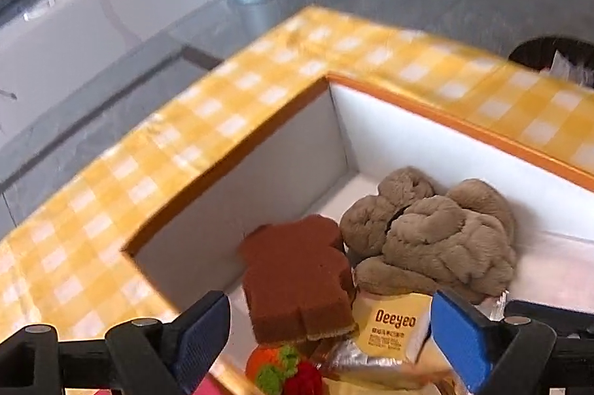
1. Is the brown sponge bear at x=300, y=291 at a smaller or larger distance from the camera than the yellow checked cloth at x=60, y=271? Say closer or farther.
closer
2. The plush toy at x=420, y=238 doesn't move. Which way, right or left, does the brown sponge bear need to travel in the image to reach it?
right
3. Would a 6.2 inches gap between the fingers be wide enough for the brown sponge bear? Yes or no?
yes
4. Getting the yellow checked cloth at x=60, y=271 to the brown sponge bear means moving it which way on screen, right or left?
right
